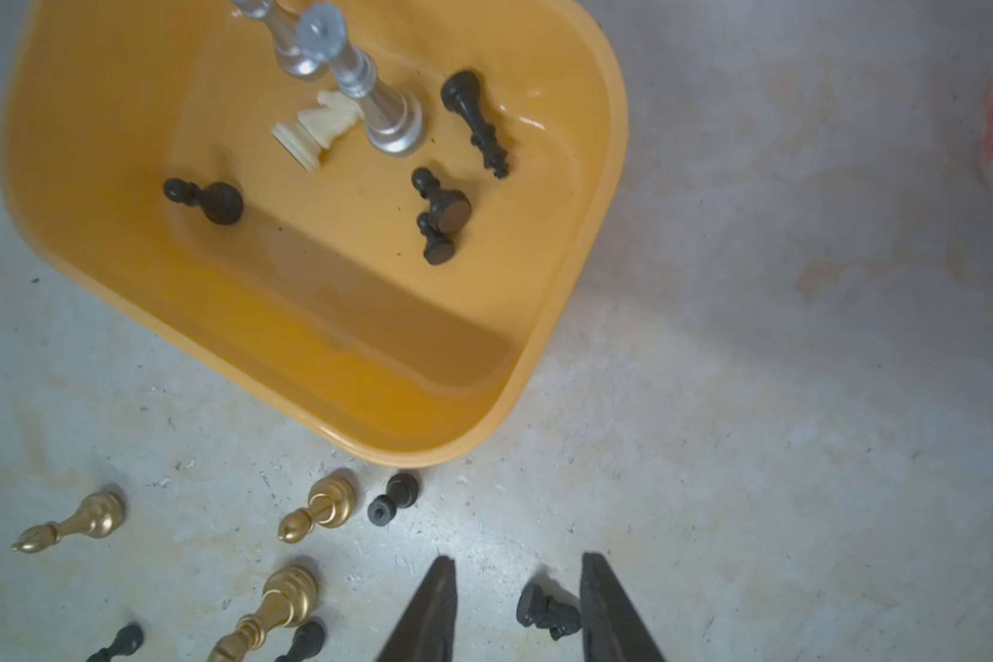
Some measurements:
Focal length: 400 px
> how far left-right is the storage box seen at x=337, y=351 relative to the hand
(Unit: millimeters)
Left: 94 mm
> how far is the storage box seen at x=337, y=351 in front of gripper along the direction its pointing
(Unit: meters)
0.114 m
